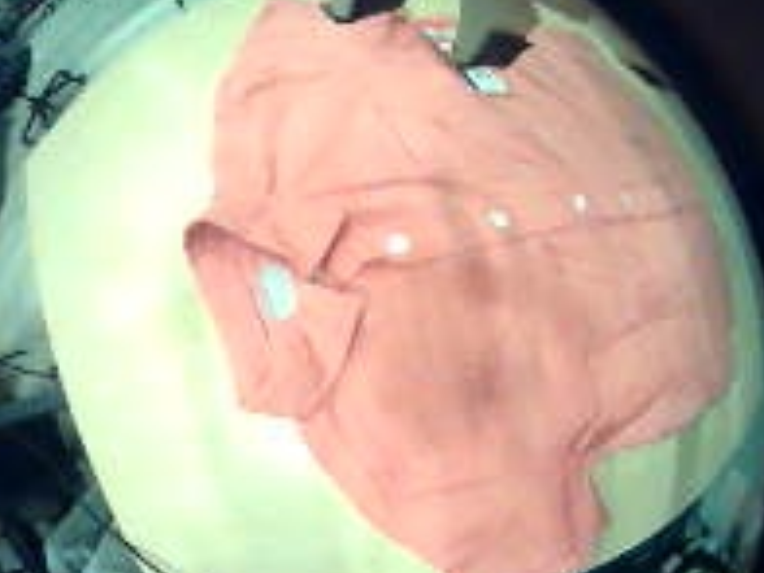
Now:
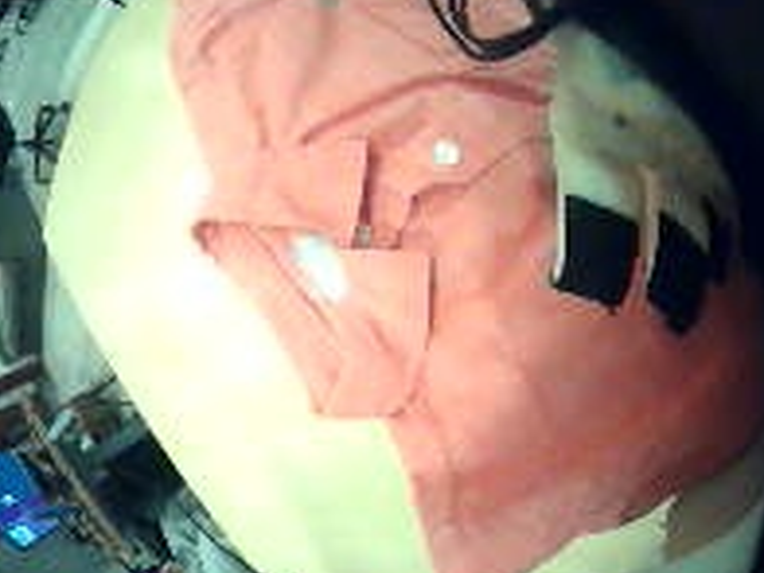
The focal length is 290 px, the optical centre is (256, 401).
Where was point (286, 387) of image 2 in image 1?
[208, 308]
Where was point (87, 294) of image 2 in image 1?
[47, 220]
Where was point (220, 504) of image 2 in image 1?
[107, 453]
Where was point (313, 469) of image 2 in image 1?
[214, 395]
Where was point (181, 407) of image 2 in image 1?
[99, 334]
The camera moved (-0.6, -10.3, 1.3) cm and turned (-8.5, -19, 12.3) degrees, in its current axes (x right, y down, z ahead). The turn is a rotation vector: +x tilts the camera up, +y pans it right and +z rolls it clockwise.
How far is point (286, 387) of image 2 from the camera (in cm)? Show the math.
In image 1: (208, 308)
Lens distortion: small
Corrected for the turn = (208, 308) rotated by (8.5, 19, -12.3) degrees = (280, 262)
Parallax in y = 262 - 387 = -125 px
Pixels from centre = 262 - 401 = -139 px
Depth = (focal length × move down - pixels from centre × move ahead) / parallax = (290 × (-10.3) - (-139) × 1.3) / (-125) = (-2987 - (-180.7)) / (-125) = -2806.3 / (-125) = 22.5 cm
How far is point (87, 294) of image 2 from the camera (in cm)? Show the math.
In image 1: (47, 220)
Lens distortion: too large to triangulate
Estimated depth ≈ 35.6 cm
